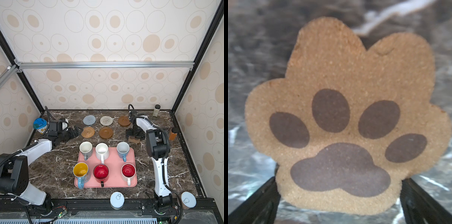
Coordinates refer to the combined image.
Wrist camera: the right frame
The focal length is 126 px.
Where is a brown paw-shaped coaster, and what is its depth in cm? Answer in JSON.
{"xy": [341, 116], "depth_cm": 6.8}
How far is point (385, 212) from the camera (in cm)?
11.1
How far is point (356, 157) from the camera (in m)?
0.078
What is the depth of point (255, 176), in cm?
9.4
